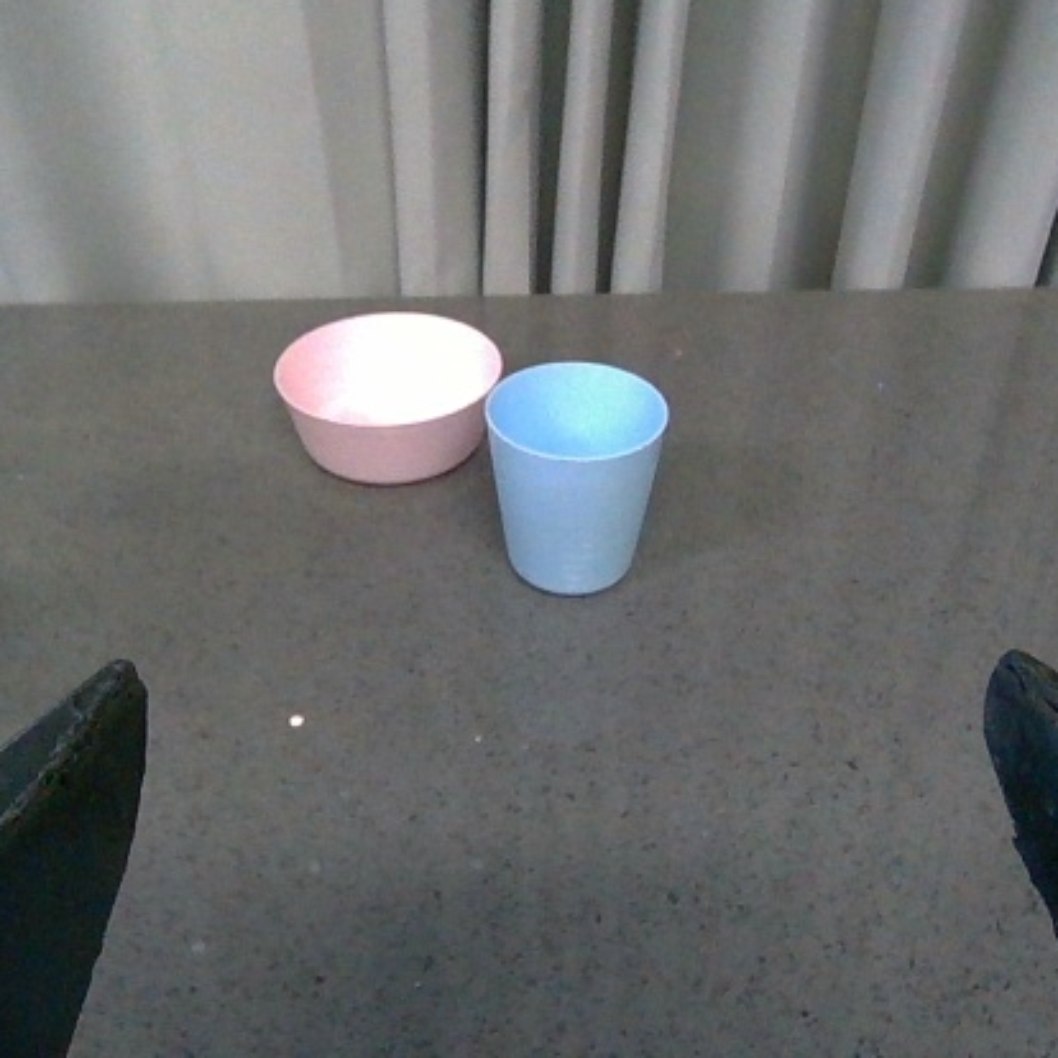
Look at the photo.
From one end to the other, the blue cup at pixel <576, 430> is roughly 4.1 inches.
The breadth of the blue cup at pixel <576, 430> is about 2.6 inches.
